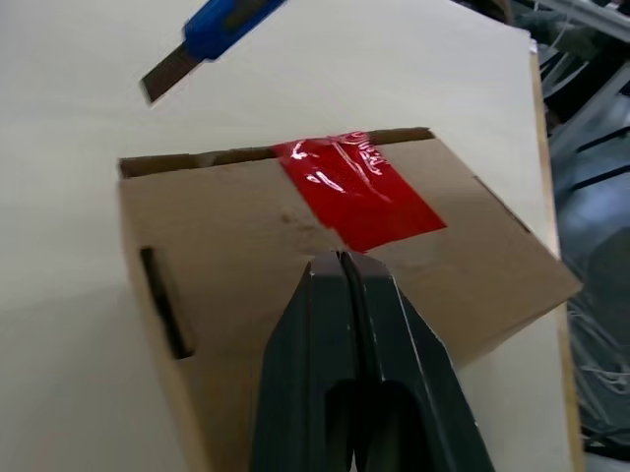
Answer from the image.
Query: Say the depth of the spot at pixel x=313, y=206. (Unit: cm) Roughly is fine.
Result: 13 centimetres
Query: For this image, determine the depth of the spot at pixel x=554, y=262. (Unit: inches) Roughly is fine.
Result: 5 inches
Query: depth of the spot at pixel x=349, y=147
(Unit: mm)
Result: 151 millimetres
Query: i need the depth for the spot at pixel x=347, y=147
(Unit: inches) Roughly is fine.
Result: 6 inches
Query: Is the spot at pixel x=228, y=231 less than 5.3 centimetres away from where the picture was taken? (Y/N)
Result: N
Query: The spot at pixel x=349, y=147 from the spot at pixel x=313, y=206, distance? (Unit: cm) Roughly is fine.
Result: 4 centimetres
